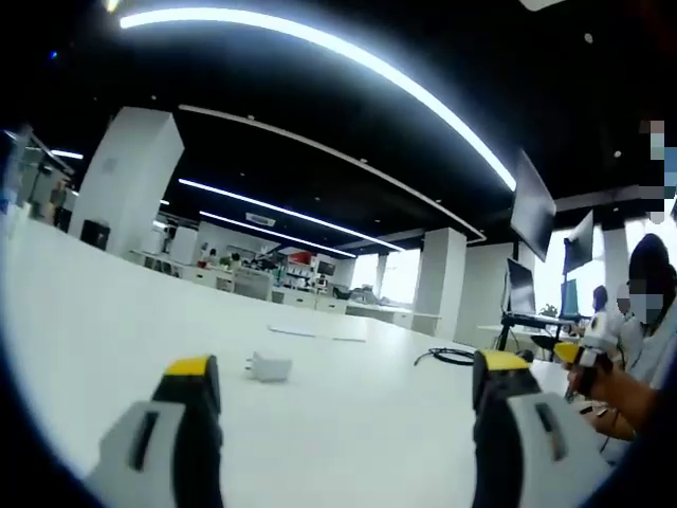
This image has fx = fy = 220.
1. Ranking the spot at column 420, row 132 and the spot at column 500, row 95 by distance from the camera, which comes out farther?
the spot at column 420, row 132
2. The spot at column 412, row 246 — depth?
approx. 19.4 feet
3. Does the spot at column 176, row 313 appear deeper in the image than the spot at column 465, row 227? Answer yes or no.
no
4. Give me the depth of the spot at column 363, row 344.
approx. 2.0 feet
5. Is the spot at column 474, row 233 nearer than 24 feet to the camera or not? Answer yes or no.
yes
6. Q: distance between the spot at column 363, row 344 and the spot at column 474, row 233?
approx. 16.0 feet
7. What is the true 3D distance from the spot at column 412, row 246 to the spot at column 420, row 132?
approx. 12.9 feet
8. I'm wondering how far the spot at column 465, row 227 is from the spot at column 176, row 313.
approx. 16.3 feet
